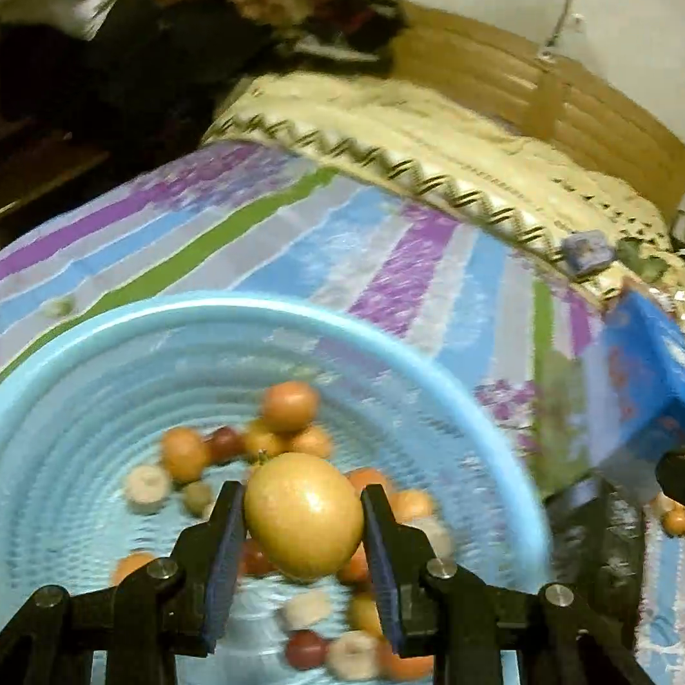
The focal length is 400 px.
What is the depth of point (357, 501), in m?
0.109
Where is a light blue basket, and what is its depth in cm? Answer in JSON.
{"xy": [51, 377], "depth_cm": 20.7}
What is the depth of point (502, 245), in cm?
65.4
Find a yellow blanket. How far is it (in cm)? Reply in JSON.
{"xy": [439, 138], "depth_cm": 80.4}
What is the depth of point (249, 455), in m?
0.305
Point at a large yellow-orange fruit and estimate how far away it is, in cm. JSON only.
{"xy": [302, 511], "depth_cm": 10.0}
